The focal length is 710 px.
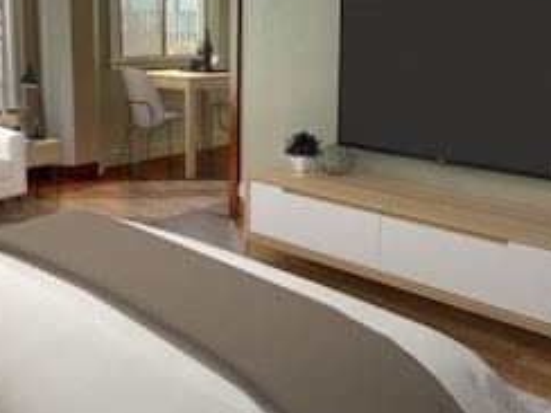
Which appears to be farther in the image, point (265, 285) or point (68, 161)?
point (68, 161)

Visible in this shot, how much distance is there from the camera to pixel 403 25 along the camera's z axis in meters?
3.44

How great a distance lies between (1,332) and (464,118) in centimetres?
236

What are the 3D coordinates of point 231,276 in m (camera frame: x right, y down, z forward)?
(-0.13, 0.19, 2.04)

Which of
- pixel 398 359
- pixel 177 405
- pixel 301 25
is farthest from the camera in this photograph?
pixel 301 25

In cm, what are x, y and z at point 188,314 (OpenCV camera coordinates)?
(-22, 26, 178)

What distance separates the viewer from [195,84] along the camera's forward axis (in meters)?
5.74

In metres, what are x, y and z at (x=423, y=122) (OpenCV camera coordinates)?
(0.72, -0.42, 3.49)

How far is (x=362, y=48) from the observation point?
3.63m

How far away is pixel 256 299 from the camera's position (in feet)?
6.23

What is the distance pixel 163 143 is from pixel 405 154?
348 cm

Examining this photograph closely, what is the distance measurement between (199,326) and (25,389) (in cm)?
42

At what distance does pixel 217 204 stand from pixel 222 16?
7.98ft

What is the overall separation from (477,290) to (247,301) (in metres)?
1.48

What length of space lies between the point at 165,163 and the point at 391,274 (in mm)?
3573

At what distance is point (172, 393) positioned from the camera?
1.45m

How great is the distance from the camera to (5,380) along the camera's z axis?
154cm

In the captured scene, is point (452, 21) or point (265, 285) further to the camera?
point (452, 21)

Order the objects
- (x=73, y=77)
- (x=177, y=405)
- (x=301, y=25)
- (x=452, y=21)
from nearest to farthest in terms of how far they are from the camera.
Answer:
(x=177, y=405) < (x=452, y=21) < (x=301, y=25) < (x=73, y=77)

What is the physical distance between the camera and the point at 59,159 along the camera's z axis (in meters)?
5.47

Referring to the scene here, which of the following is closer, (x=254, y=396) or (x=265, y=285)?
(x=254, y=396)

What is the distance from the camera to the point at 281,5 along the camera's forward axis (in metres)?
4.08

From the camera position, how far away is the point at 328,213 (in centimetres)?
351
